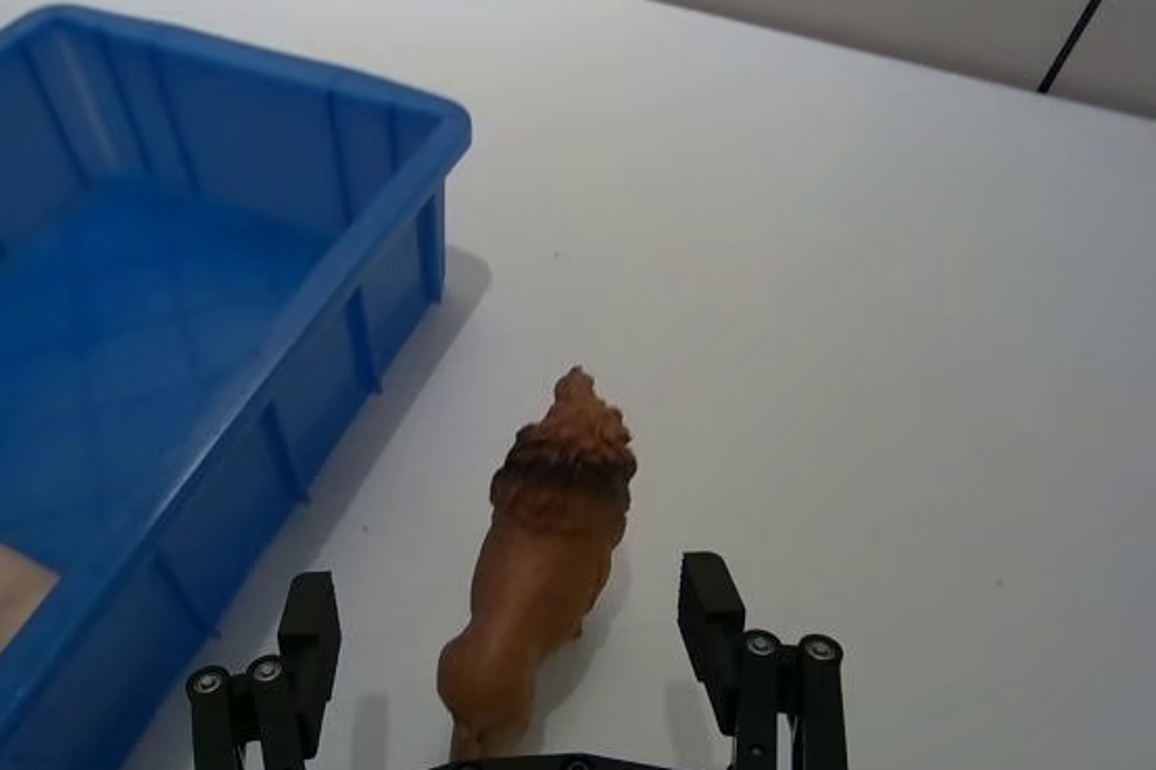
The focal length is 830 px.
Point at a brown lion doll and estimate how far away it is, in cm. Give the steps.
Position in the image: (539, 539)
Opposite edges: (481, 552), (601, 588)
Span in pixels = sqrt((601 - 481)**2 + (588 - 552)**2) = 125 px
True span ~ 3.0 cm
Distance from the camera = focal length * true span / span in pixels = 830 * 3.0 / 125 = 19.9 cm
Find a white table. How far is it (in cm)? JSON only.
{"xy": [904, 316], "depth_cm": 30.9}
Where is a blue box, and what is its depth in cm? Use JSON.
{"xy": [343, 345], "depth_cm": 24.3}
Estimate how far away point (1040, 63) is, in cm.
41.1
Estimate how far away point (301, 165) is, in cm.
30.4
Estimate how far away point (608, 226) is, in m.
0.339
